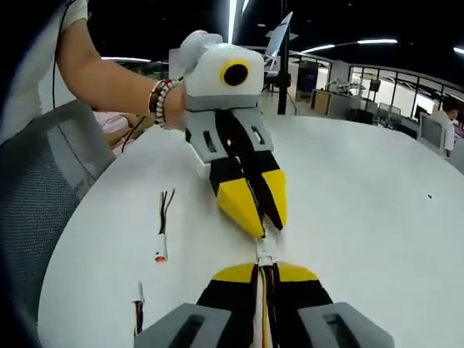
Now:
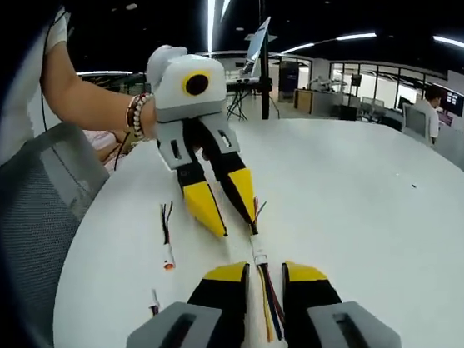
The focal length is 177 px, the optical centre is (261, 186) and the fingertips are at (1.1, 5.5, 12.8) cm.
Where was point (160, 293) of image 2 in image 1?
[147, 287]
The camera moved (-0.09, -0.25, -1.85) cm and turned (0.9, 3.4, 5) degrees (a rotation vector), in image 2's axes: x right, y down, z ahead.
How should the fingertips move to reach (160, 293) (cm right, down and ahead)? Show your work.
Same point in image 1: (147, 287)
Lens distortion: too large to triangulate
Depth by eye ≈ 11.2 cm
Right of the camera ≈ -8.6 cm
Down from the camera ≈ 9.1 cm
From the fingertips = (right, down, depth) − fingertips = (-8.6, 9.1, 11.2) − (1.1, 5.5, 12.8) = (-9.7, 3.6, -1.6) cm
Between the fingers? no
